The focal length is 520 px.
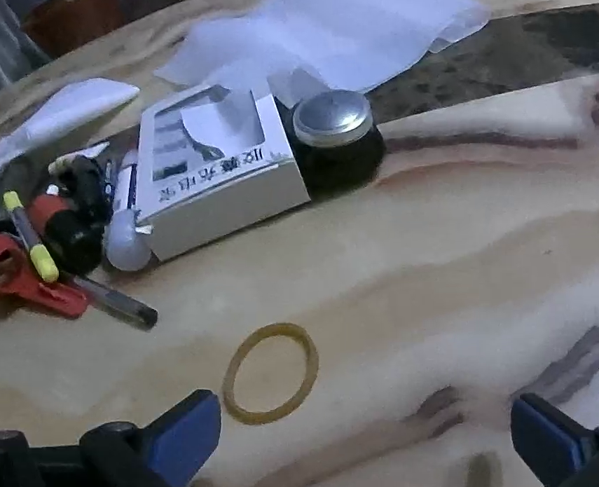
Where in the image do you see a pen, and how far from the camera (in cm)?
(114, 304), 26.2 cm

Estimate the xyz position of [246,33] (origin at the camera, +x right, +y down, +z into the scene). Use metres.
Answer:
(-0.047, -0.170, 0.403)

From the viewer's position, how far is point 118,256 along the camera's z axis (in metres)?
0.268

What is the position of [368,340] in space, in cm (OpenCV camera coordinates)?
(2.8, 3.9, 20.7)

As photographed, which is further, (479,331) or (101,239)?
(101,239)

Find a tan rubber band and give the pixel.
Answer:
(270, 373)

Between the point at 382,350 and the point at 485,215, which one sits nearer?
the point at 382,350

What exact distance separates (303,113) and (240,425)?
0.151 meters

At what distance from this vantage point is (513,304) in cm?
19.7

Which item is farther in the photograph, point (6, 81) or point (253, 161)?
point (6, 81)

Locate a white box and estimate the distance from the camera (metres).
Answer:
[221, 167], 0.258 metres

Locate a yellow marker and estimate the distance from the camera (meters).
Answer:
[31,237], 0.300 meters

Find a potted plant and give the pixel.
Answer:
(76,6)

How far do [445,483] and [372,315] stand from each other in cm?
7.8

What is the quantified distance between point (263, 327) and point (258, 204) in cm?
6.7

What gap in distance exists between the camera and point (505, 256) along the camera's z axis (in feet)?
0.700

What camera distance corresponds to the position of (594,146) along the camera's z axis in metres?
0.241

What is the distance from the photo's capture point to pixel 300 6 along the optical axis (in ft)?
1.413

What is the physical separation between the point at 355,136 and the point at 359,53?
13.9 centimetres

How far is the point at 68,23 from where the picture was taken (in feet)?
3.308

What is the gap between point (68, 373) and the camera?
24.6 cm

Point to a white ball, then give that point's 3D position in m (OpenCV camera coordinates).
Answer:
(127, 245), at (-0.090, 0.000, 0.265)

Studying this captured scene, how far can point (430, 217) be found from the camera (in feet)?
0.792
